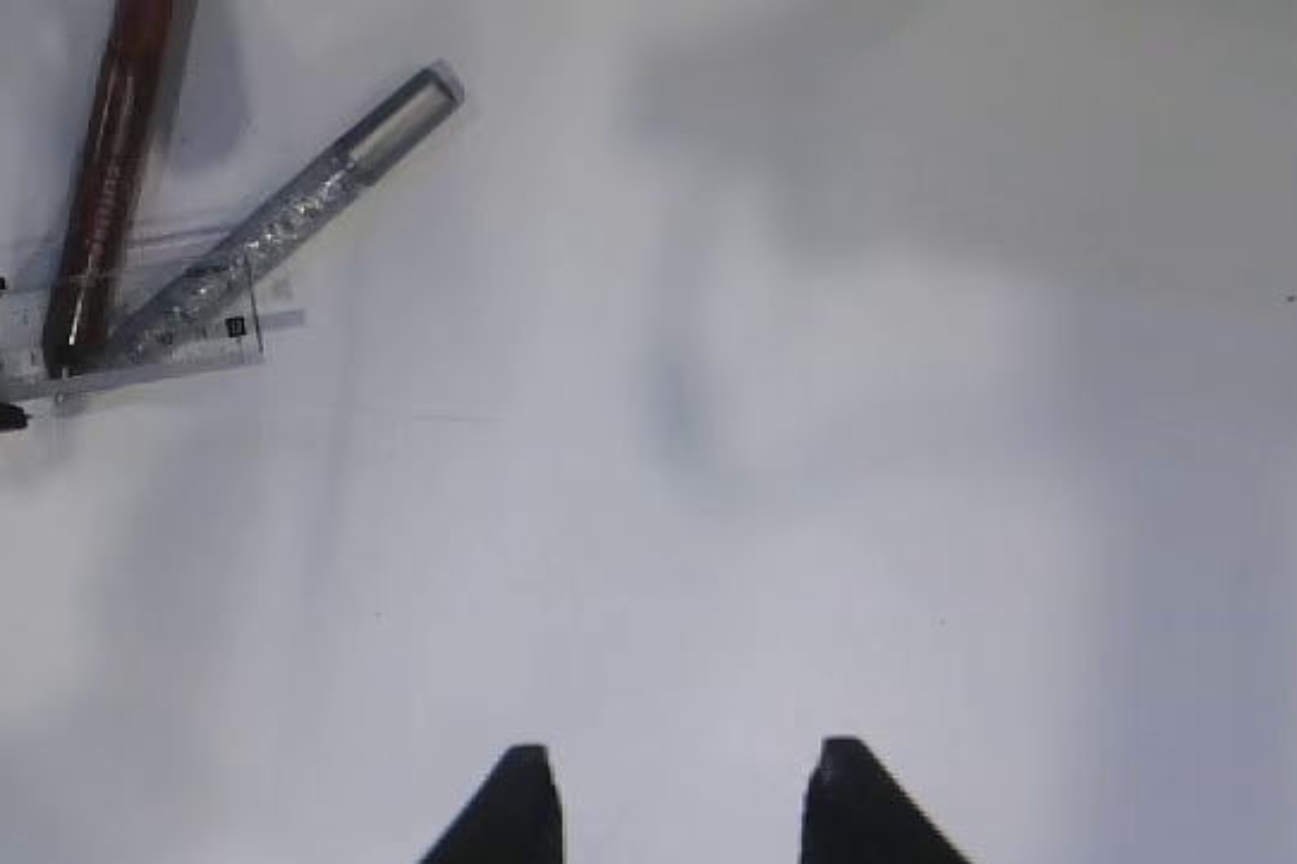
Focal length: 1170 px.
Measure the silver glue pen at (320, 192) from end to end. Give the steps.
Actual size ≈ 12.9 cm
Opposite edges: (114, 367), (456, 78)
Apparent size = sqrt((456 - 114)^2 + (367 - 78)^2) = 448 px
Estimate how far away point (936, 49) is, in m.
0.290
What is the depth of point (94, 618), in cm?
35.5
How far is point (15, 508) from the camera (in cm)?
35.5
